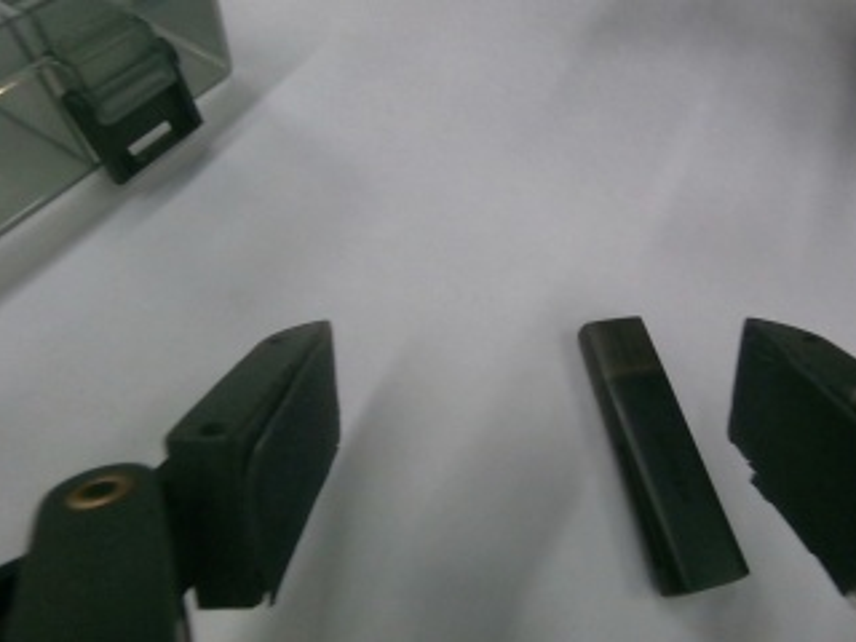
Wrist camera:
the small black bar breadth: 1.7 cm.
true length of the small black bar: 6.0 cm.
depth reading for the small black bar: 12.5 cm.
